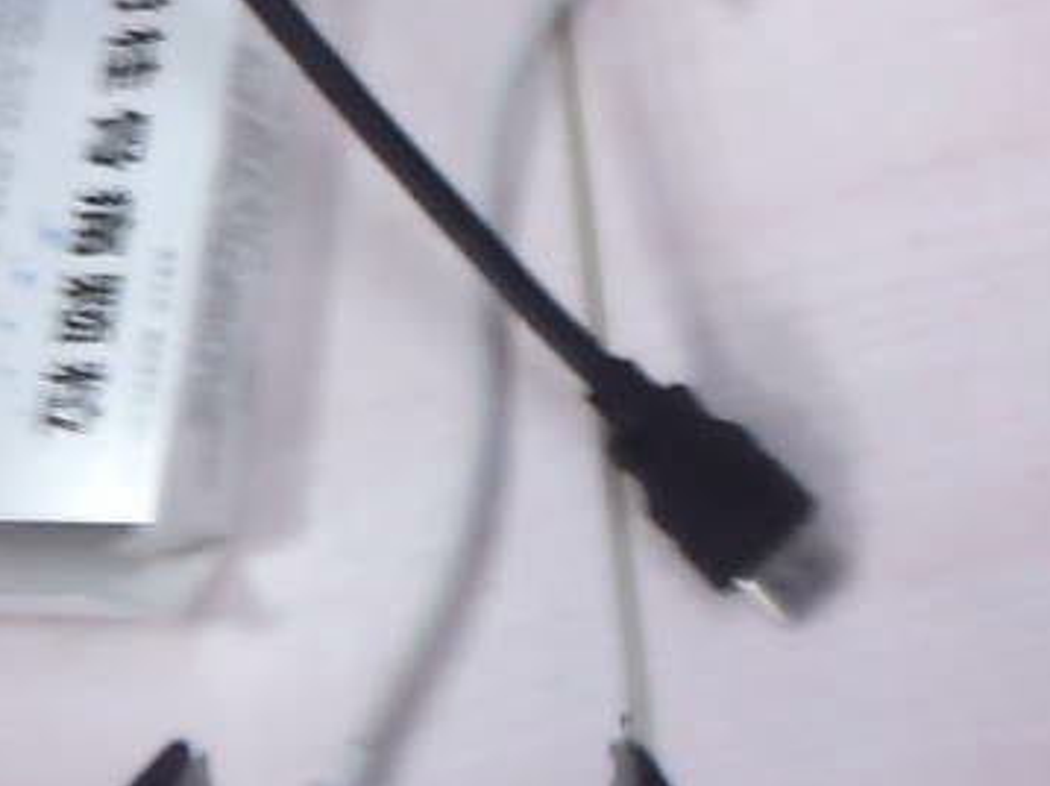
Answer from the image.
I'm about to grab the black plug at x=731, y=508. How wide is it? 1.9 centimetres
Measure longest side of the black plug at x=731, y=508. 4.4 centimetres
